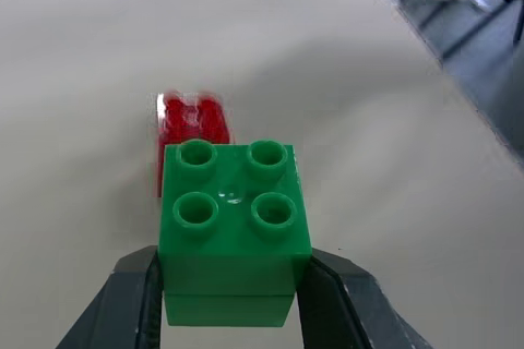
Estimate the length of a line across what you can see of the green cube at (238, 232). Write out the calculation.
Actual size ≈ 3.2 cm
Endpoints: (159, 232), (308, 232)
Apparent size = 308 − 159 = 149 px
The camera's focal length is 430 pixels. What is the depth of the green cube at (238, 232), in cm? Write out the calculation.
Depth = focal length × actual size / apparent size = 430 × 3.2 / 149 = 9.2 cm
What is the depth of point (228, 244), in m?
0.092
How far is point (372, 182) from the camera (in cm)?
23.0
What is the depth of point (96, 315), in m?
0.070
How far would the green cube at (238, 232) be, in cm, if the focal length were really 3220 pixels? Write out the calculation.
Depth = focal length × actual size / apparent size = 3220 × 3.2 / 149 = 69.2 cm
